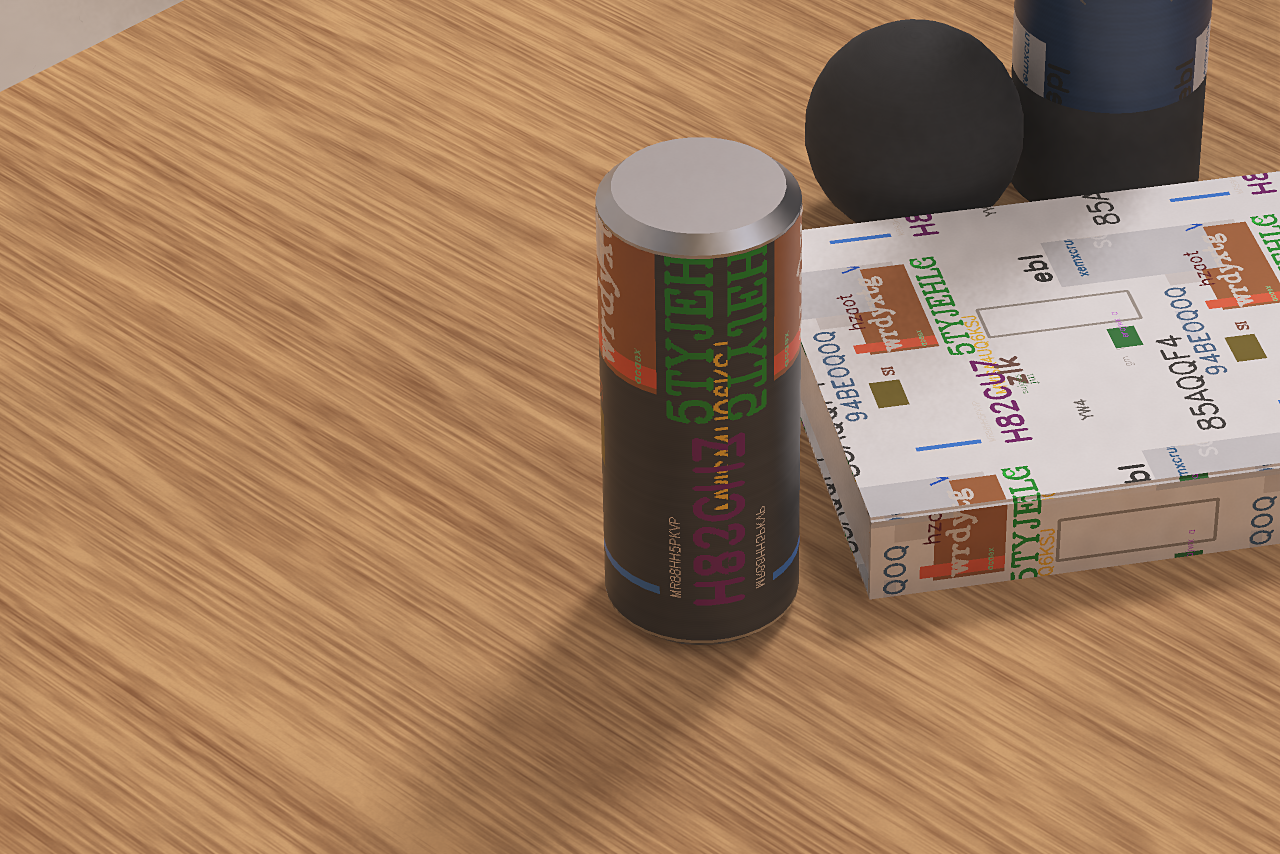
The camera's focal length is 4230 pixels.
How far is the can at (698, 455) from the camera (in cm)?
116.0
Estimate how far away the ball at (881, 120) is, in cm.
126.7
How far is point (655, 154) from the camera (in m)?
1.095
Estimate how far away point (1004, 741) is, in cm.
111.1
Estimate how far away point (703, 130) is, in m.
1.352
